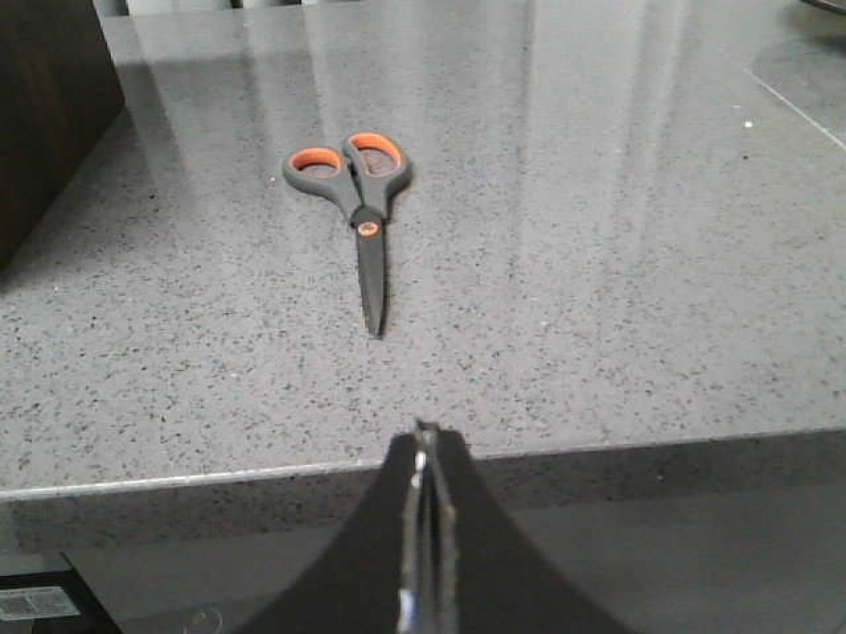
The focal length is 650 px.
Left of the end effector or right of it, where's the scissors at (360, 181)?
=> Going by the photo, left.
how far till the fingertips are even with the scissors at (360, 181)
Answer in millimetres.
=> It's 306 mm.
